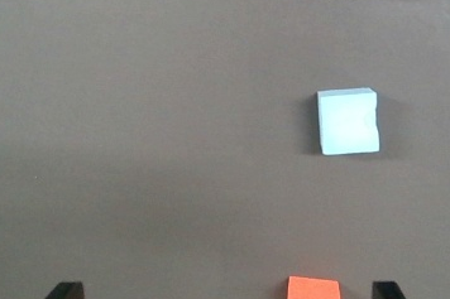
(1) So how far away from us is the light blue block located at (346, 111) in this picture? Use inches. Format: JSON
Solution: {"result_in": 19.9}
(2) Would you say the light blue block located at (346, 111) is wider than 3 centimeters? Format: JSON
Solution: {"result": true}
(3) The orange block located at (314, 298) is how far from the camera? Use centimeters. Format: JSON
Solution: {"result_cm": 56.0}
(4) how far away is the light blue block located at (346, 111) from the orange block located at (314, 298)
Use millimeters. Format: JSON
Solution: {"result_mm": 221}
